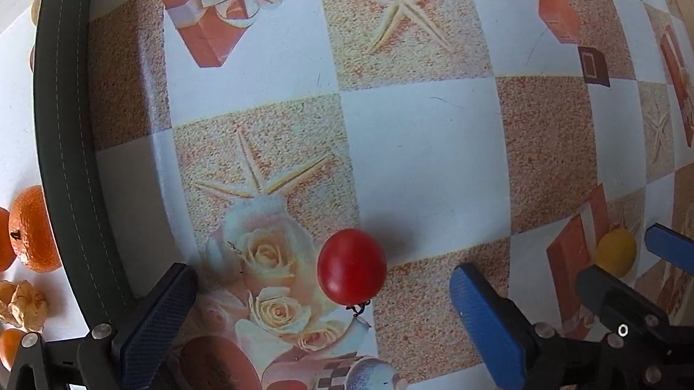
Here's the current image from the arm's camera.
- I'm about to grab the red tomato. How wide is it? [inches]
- 0.9 inches
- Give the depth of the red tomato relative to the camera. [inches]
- 3.4 inches
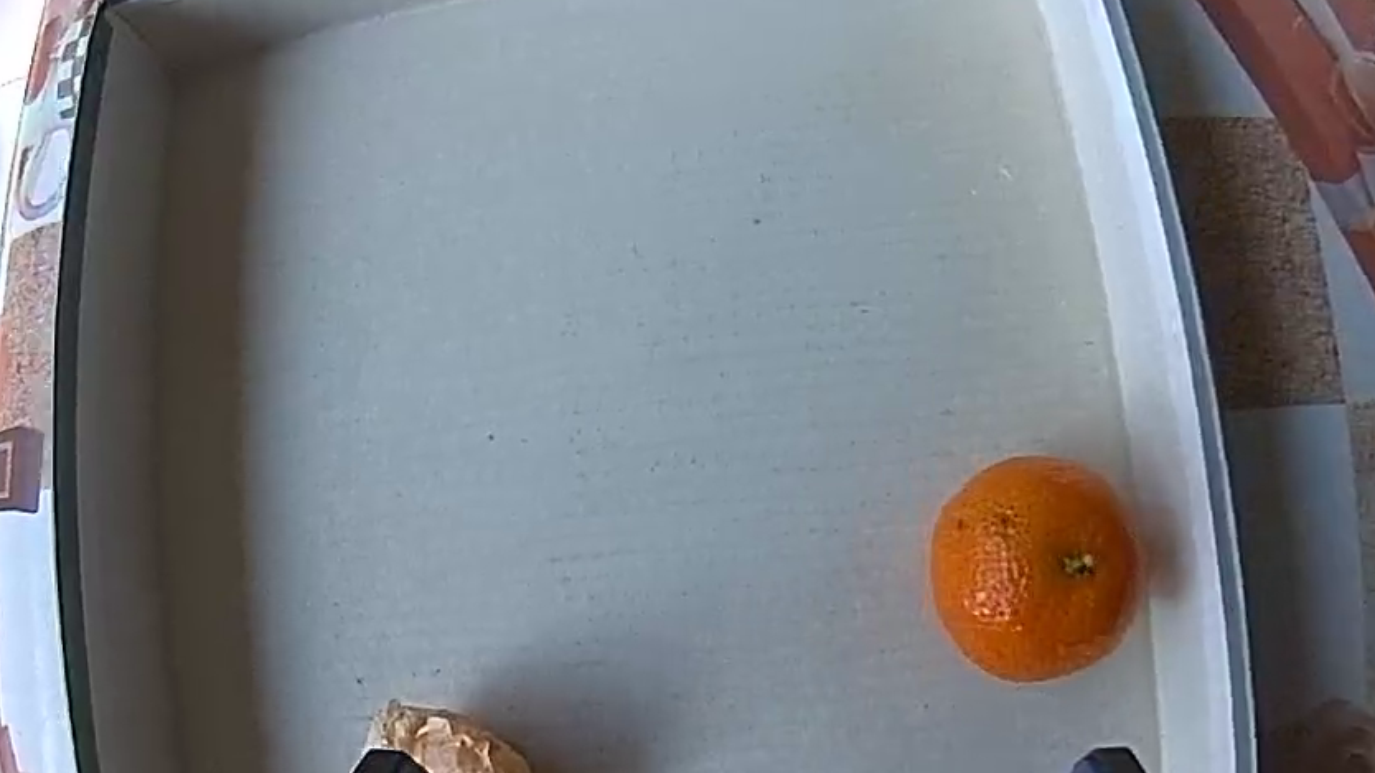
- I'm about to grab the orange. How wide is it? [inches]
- 1.4 inches
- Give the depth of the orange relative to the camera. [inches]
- 5.9 inches
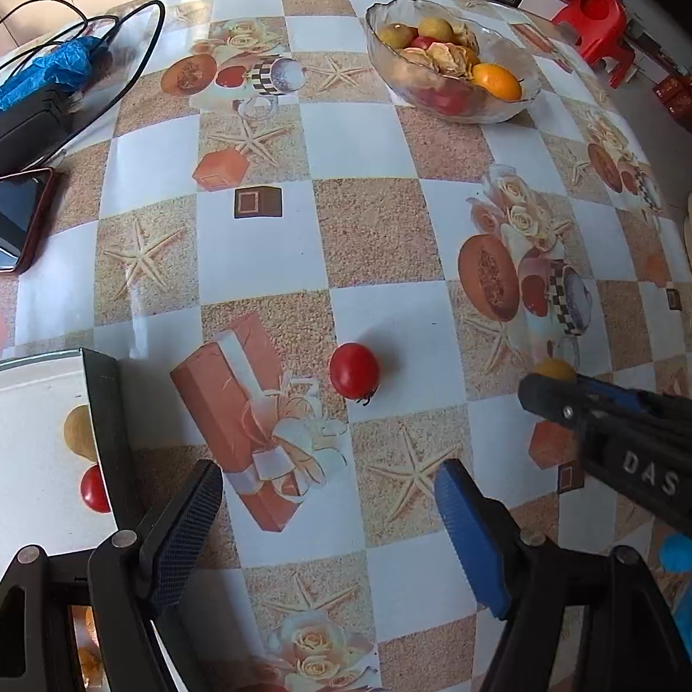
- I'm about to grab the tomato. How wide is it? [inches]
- 0.9 inches
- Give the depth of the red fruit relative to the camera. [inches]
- 5.1 inches
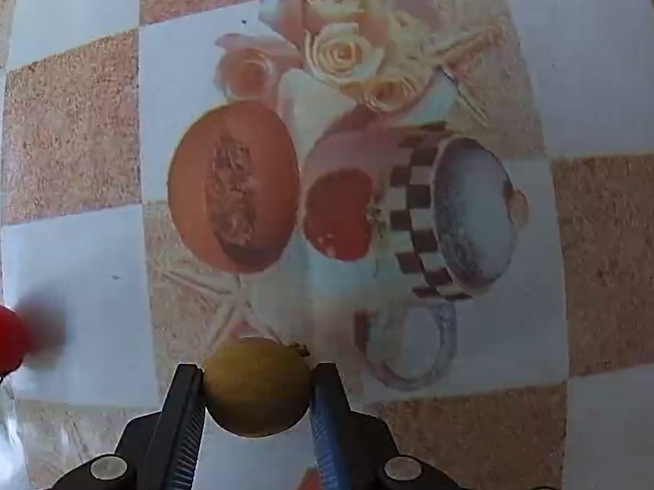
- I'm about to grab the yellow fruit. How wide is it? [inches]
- 1.0 inches
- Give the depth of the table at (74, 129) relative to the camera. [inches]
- 6.2 inches
